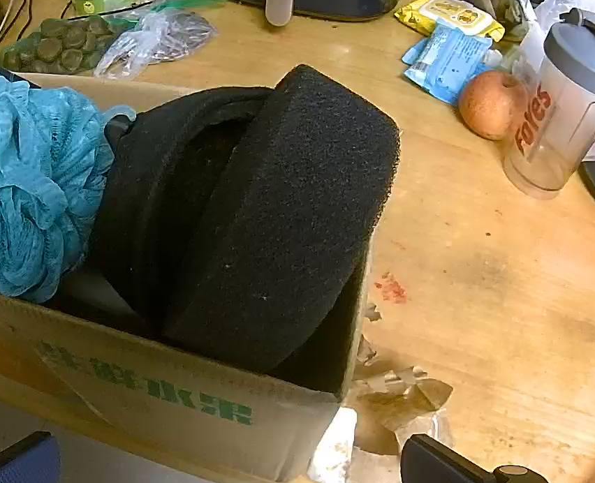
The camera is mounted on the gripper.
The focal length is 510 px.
Please identify which of the surface at (148, 257) and the surface at (515, 438) is nearest the camera.
=> The surface at (148, 257).
Say which is more distant from the camera: the surface at (192, 327) or the surface at (164, 247).
=> The surface at (164, 247).
distance camera the surface at (218, 56)
Roughly is fine.
=> 607 millimetres.
What's the 3D distance the surface at (164, 247) to the surface at (192, 327)? Roughly is fine.
=> 45 millimetres.
I'm checking: the surface at (226, 332) further than 300 millimetres from the camera? Yes or no?
=> No.
Straight-line distance, the surface at (218, 56) to the surface at (515, 438)? Roughly is fine.
=> 518 millimetres.
distance camera the surface at (38, 199)
Roughly is fine.
=> 191 millimetres.
